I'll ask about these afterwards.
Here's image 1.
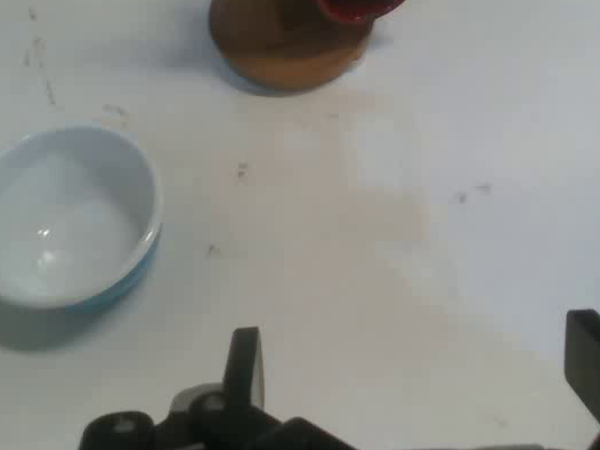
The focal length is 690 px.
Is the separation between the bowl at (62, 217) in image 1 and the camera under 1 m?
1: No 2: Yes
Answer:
2
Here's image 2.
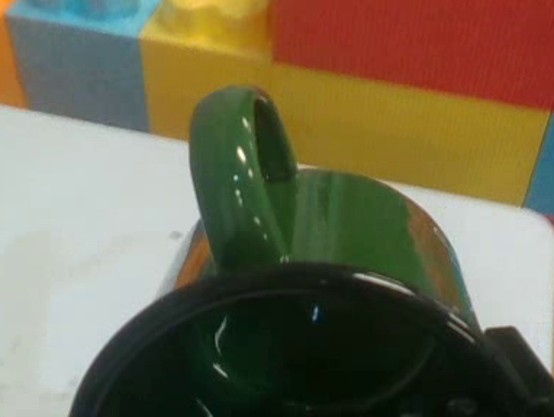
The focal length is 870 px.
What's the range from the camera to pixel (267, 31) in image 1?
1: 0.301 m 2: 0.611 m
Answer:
2
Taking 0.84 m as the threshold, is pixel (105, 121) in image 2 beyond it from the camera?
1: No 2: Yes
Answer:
2
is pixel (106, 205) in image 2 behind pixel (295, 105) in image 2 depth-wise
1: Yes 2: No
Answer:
2
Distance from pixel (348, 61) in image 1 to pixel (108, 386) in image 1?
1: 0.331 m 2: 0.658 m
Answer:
1
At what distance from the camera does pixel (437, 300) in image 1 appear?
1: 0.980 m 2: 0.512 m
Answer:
2
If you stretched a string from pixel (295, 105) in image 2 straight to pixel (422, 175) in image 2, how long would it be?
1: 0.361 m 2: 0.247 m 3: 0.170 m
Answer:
3
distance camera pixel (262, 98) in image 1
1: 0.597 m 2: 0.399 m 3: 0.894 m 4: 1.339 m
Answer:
1
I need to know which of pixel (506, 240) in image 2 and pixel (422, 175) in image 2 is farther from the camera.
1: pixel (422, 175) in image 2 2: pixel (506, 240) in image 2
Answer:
1
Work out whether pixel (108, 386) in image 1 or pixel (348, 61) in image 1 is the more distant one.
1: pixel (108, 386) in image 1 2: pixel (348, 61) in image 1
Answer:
2
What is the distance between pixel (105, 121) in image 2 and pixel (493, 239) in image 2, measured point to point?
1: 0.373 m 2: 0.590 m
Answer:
2
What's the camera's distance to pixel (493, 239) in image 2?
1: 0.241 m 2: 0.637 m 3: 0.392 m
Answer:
2
